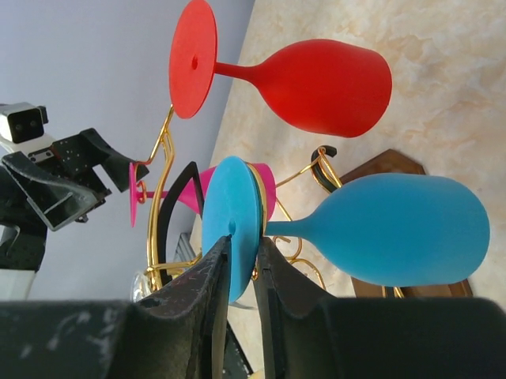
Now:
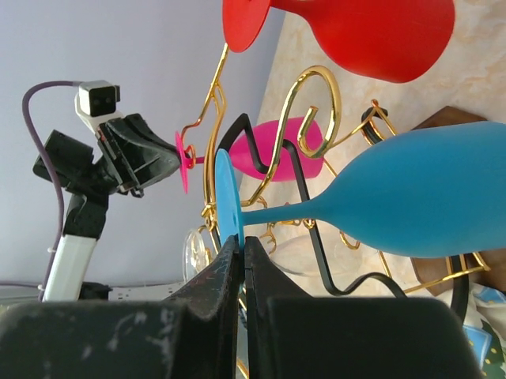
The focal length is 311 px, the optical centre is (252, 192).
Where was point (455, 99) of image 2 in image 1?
[398, 146]
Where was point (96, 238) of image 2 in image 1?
[35, 270]
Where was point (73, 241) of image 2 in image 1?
[8, 275]
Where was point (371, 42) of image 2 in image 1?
[316, 109]
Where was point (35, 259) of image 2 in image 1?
out of view
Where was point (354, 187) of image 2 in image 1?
moved
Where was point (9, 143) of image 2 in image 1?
out of view
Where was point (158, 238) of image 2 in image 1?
[111, 256]
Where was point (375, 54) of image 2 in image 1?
[320, 119]
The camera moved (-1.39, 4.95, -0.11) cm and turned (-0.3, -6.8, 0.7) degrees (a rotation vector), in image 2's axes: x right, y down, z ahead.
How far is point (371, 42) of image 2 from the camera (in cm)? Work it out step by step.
In image 1: (316, 109)
Lens distortion: small
Corrected for the turn = (316, 109) rotated by (0.3, 6.8, -0.7) degrees = (355, 104)
Parallax in y = 104 - 42 = 62 px
Pixels from centre = 104 - 192 = -88 px
Depth = (focal length * move down - pixels from centre * move ahead) / parallax = (311 * 4.95 - (-88) * (-0.11)) / 62 = (1539.45 - 9.68) / 62 = 1529.77 / 62 = 24.7 cm
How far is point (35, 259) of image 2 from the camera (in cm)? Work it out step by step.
In image 1: out of view, so can't triangulate
Depth by eye ~ 87.3 cm
